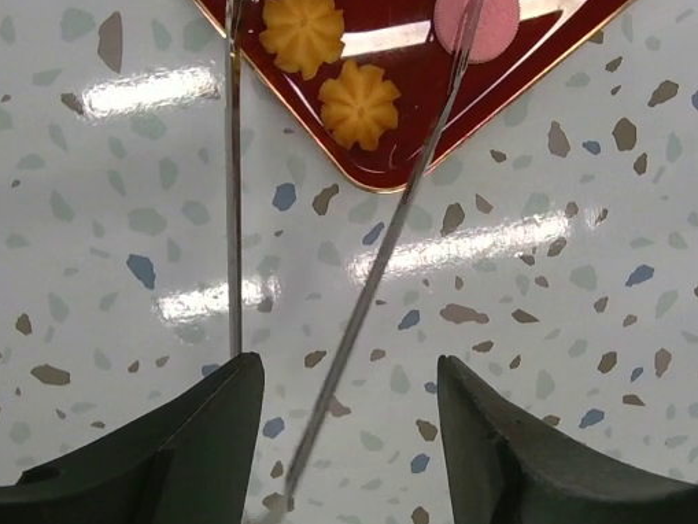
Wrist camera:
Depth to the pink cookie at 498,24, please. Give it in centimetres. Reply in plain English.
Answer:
About 26.9 cm.
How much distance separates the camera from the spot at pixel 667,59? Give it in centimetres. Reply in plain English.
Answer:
Close to 29.0 cm.
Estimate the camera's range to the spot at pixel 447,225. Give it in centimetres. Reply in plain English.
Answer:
Maybe 30.7 cm.
